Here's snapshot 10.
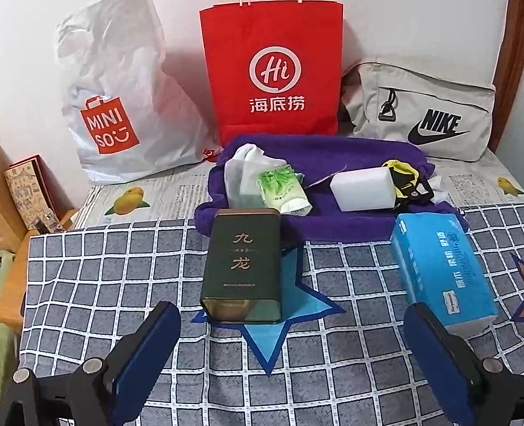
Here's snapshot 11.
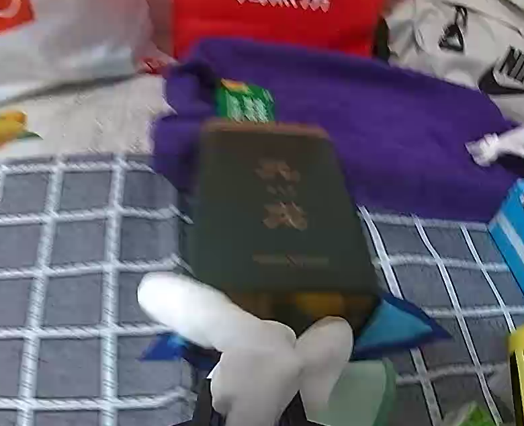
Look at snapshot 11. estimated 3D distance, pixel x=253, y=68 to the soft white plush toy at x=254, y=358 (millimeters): 365
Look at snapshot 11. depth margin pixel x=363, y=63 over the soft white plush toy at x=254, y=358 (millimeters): 326
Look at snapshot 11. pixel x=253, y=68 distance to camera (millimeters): 413
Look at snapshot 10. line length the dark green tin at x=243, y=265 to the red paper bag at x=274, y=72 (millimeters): 329
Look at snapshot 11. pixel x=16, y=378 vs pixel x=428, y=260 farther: pixel x=428, y=260
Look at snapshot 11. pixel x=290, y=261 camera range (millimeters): 165
